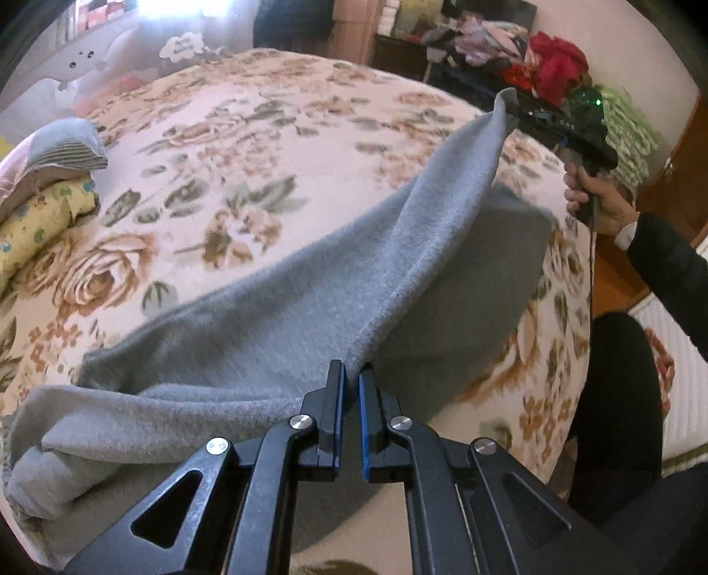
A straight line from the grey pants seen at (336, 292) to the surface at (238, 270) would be 4.4 in long.
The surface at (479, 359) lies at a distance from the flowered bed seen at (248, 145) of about 17.3 in.
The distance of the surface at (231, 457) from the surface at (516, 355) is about 9.9 in.
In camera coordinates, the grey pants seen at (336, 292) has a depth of 8.1 in.
